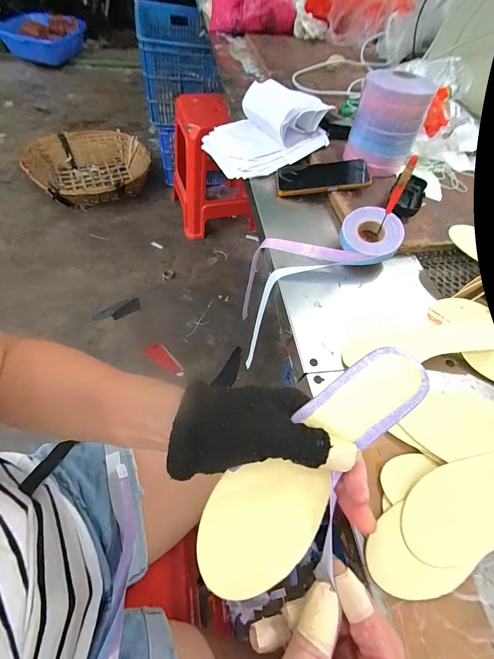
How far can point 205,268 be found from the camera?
1418 millimetres

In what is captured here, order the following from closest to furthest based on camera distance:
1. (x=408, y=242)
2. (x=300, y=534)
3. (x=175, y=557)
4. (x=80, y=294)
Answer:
1. (x=300, y=534)
2. (x=175, y=557)
3. (x=408, y=242)
4. (x=80, y=294)

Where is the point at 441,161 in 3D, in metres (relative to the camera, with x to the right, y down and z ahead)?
(0.392, -0.338, 0.592)

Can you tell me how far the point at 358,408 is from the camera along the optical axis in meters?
0.20

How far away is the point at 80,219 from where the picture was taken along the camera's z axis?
1.50m

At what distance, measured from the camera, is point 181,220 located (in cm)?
155.1

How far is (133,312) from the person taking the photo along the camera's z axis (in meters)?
1.24

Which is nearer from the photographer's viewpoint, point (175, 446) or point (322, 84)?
point (175, 446)

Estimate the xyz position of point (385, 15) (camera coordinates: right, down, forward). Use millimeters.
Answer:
(428, -969, 907)

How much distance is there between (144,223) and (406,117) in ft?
4.29

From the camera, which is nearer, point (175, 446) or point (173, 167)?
point (175, 446)

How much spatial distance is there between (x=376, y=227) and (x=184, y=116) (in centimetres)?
119.0

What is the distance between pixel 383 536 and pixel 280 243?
0.38 metres

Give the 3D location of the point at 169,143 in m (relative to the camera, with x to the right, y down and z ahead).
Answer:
(-0.405, -0.971, 1.535)

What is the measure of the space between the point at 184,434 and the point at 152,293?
118.1cm

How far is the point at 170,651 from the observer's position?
314 millimetres

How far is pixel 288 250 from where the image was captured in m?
0.46

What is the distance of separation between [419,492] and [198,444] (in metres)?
0.23

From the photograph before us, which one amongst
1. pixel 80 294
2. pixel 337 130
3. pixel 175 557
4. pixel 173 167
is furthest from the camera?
pixel 173 167

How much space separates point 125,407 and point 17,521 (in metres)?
0.14

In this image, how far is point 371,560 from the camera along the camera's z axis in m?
0.25

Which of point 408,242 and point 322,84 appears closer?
point 408,242

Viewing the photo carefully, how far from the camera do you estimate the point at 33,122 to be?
208.7 cm
